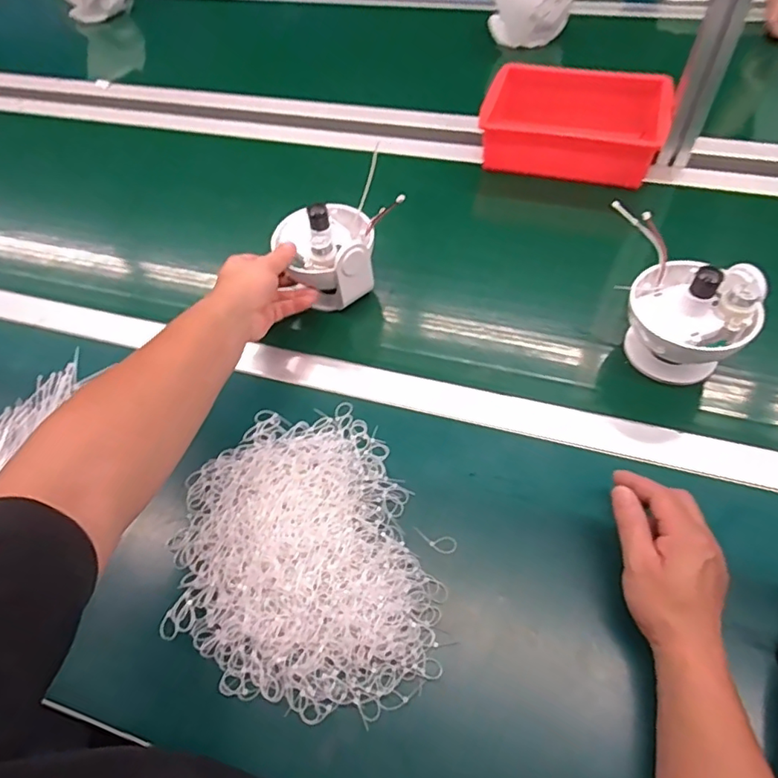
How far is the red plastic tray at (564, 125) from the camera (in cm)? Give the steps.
Endpoints: (479, 117), (669, 132)
Real span ≈ 27.6 cm
Span in the image = √((669 − 479)² + (132 − 117)²) = 191 px
Focal length ≈ 540 px
Depth = focal length × real span / span in the image = 540 × 27.6 / 191 = 78.0 cm
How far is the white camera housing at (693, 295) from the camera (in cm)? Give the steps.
Endpoints: (649, 211), (651, 379)
Real span ≈ 17.7 cm
Span in the image = √((651 − 649)² + (379 − 211)²) = 168 px
Depth = focal length × real span / span in the image = 540 × 17.7 / 168 = 56.9 cm
